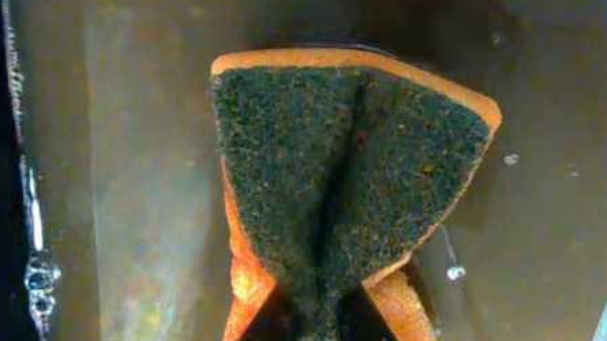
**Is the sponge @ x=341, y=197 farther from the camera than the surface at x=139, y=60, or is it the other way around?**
the surface at x=139, y=60

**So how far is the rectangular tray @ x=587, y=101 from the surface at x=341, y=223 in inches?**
approx. 2.5 inches

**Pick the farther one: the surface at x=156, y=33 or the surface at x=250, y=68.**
the surface at x=156, y=33

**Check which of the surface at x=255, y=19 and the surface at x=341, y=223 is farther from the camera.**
the surface at x=255, y=19

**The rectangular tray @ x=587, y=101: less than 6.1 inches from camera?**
yes

